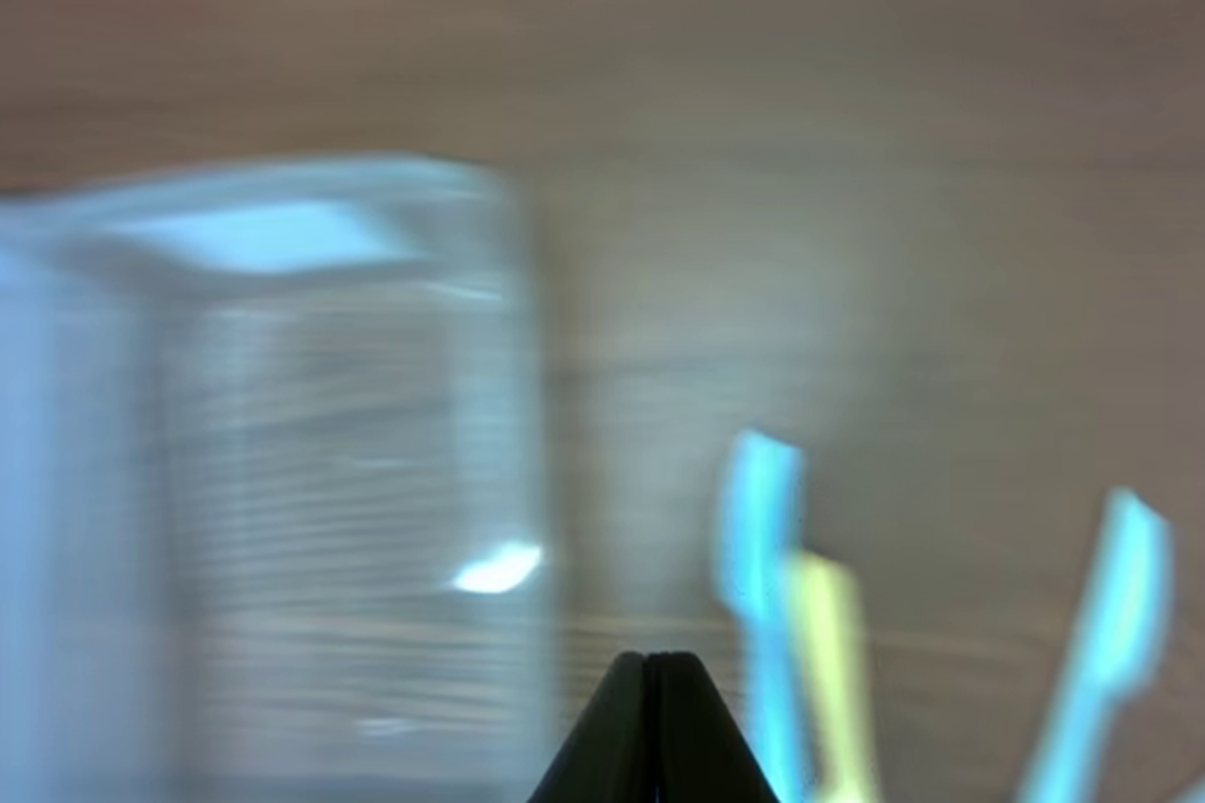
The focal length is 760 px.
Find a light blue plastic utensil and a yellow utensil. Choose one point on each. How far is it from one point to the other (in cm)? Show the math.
Light blue plastic utensil: pixel (1126, 603), depth ≈ 31.4 cm
Yellow utensil: pixel (825, 594), depth ≈ 32.8 cm
Offset across the image ≈ 12.3 cm
Depth offset = 32.8 - 31.4 = 1.4 cm
Total distance = √(offset across the image² + depth offset²) = √(12.3² + 1.4²) = 12.4 cm
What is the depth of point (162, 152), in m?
0.373
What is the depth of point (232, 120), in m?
0.370
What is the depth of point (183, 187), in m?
0.274
